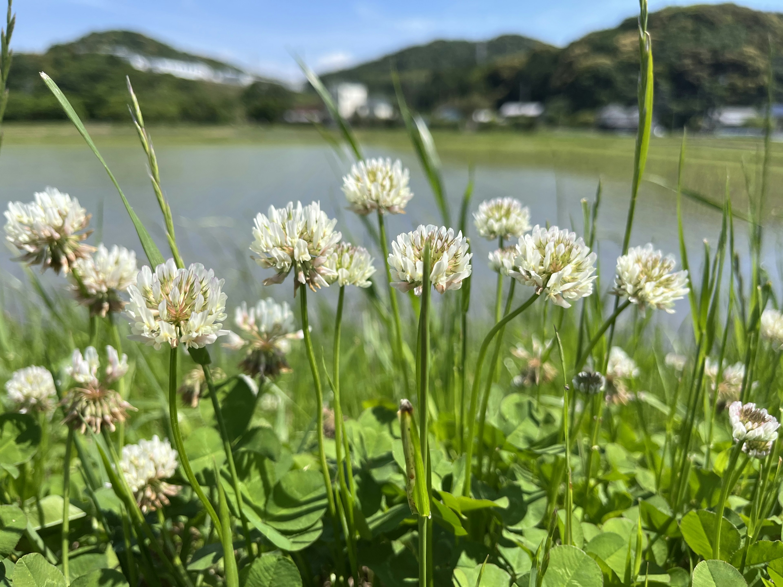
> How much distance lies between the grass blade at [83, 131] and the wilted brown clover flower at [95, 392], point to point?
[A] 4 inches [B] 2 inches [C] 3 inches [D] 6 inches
C
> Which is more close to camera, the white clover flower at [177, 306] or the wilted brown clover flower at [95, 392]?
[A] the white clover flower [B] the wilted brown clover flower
A
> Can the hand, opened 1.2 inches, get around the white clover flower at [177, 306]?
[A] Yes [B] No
A
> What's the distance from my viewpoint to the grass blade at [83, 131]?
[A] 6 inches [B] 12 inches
A
